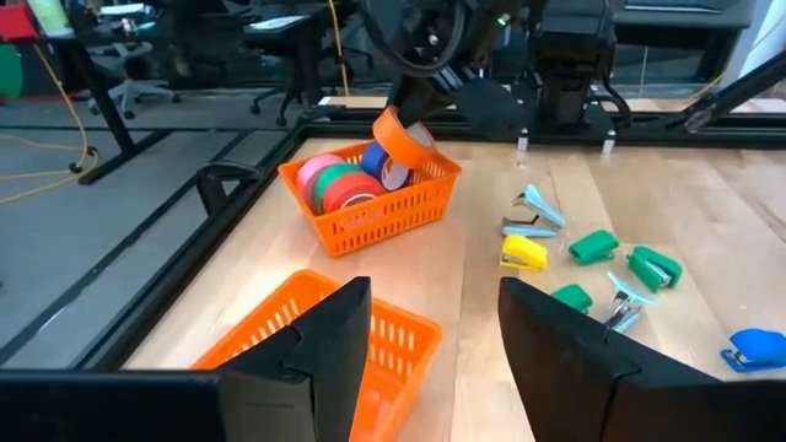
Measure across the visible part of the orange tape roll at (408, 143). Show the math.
Real size ~ 6.1 cm
Opposite edges: (380, 115), (426, 161)
Size in the image = sqrt((426 - 380)**2 + (161 - 115)**2) = 65 px
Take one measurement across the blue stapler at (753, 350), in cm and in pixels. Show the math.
Real size ~ 2.8 cm
Opposite edges: (753, 328), (753, 371)
Size in the image = 371 - 328 = 43 px
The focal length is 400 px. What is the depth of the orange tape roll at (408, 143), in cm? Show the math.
Depth = focal length * real size / size in the image = 400 * 6.1 / 65 = 37.5 cm
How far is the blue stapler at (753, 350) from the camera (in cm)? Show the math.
Depth = focal length * real size / size in the image = 400 * 2.8 / 43 = 26.0 cm
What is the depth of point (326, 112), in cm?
62.0
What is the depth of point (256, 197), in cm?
46.0
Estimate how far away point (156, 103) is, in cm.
336.4
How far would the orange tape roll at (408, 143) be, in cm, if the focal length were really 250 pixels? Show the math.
Depth = focal length * real size / size in the image = 250 * 6.1 / 65 = 23.5 cm
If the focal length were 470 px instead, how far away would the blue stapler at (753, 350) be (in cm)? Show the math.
Depth = focal length * real size / size in the image = 470 * 2.8 / 43 = 30.6 cm
